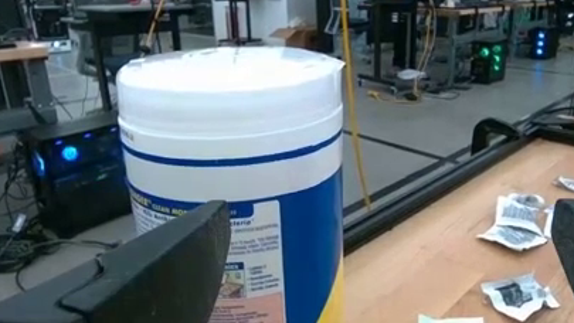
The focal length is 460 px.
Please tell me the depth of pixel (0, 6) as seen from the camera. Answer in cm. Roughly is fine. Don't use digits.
two hundred sixty-six centimetres

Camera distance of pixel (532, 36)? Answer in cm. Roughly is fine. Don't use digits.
five hundred fourteen centimetres

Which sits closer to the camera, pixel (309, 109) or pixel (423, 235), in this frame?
pixel (309, 109)

